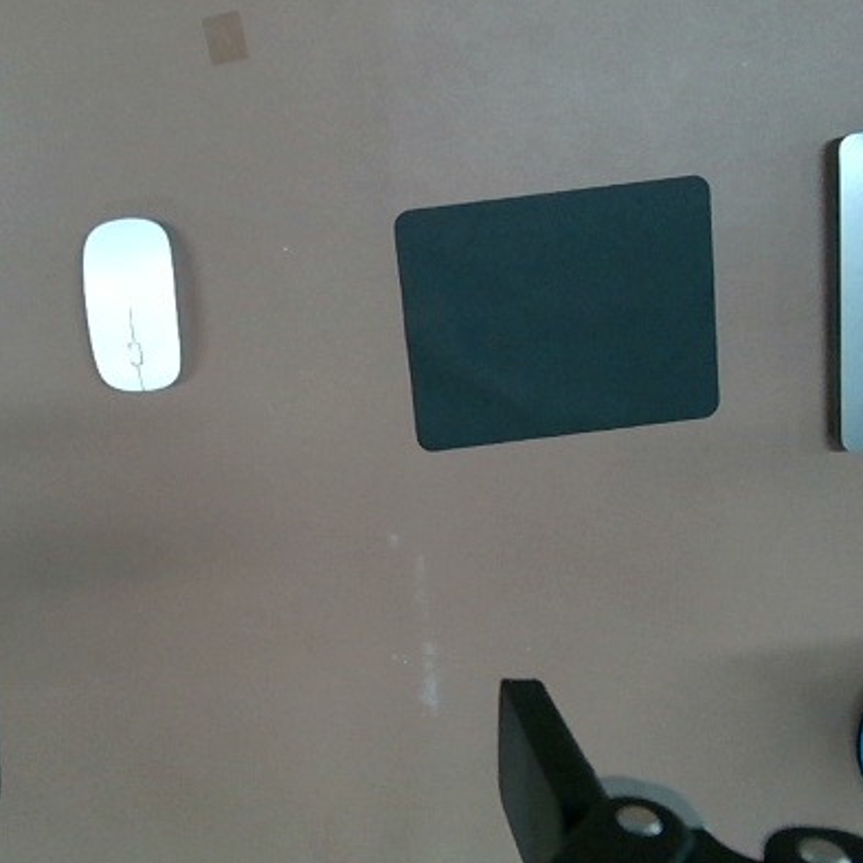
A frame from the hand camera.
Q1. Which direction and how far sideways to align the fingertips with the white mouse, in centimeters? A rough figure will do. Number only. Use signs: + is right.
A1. -10

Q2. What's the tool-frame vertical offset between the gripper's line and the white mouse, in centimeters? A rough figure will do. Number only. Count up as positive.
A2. 9

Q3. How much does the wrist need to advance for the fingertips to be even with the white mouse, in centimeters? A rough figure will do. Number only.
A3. 39

